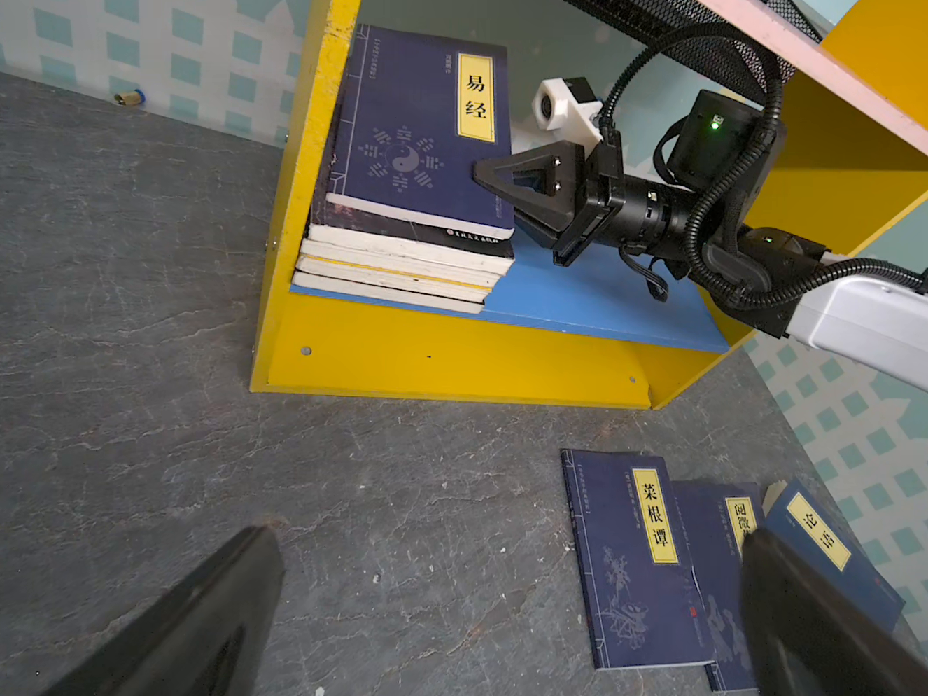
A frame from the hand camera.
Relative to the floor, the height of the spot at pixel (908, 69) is 43.4 centimetres.
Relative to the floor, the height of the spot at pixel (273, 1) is 15.0 centimetres.
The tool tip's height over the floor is 32.0 centimetres.
